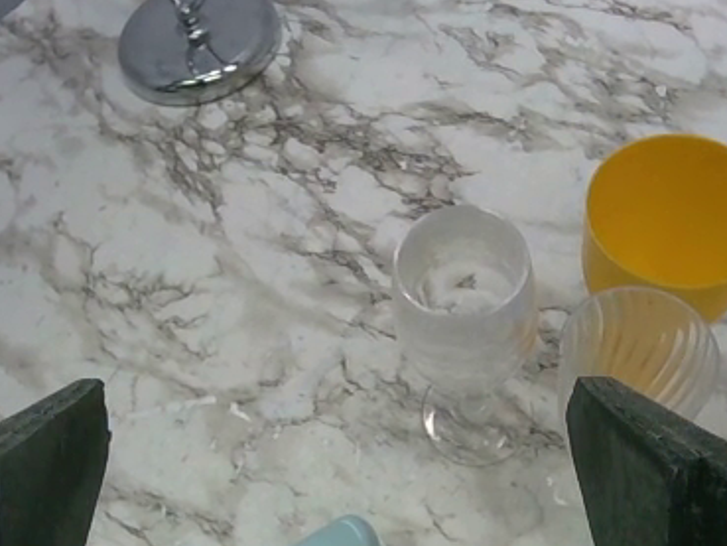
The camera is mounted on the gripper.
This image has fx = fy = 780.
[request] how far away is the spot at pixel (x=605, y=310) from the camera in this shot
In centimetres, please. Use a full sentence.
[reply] The camera is separated from the spot at pixel (x=605, y=310) by 28.4 centimetres.
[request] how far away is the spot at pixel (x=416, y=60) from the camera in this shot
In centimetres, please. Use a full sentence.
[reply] The camera is separated from the spot at pixel (x=416, y=60) by 64.8 centimetres.
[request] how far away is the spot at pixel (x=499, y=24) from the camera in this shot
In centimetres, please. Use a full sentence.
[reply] The camera is separated from the spot at pixel (x=499, y=24) by 65.4 centimetres.
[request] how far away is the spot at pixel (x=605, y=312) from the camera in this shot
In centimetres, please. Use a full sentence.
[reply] The camera is separated from the spot at pixel (x=605, y=312) by 28.5 centimetres.
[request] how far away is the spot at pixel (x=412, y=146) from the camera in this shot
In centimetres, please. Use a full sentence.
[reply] The camera is separated from the spot at pixel (x=412, y=146) by 60.0 centimetres.
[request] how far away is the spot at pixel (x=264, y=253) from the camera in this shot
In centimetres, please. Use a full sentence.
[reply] The camera is separated from the spot at pixel (x=264, y=253) by 57.0 centimetres.
